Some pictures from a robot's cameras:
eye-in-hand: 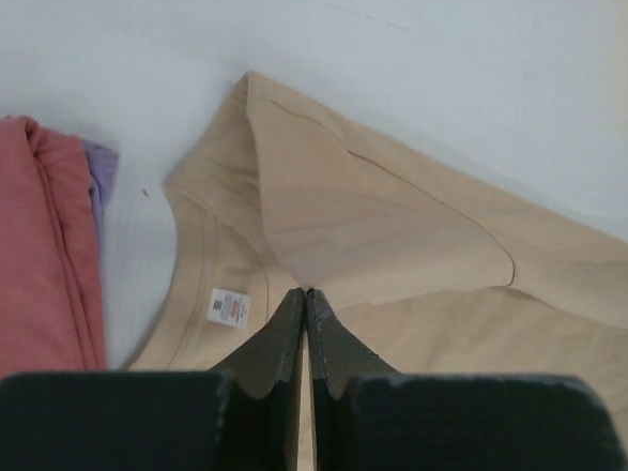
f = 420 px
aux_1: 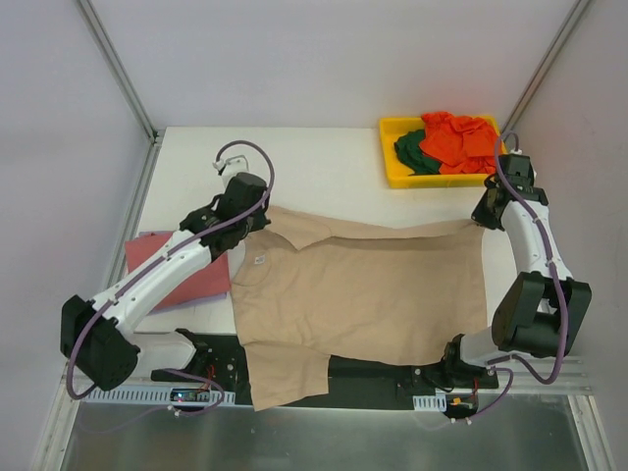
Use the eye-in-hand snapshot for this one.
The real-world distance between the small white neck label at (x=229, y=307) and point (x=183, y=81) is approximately 0.170 meters.
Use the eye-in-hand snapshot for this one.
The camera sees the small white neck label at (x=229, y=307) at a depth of 0.312 meters.
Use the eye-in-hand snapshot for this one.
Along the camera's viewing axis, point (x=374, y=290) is 0.325 meters out.
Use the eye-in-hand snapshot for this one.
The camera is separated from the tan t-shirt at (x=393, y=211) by 0.328 meters.
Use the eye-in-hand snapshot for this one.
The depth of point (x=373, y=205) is 0.326 meters.
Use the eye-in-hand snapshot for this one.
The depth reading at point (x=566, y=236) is 0.366 meters.
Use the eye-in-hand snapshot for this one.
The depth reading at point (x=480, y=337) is 0.354 meters.
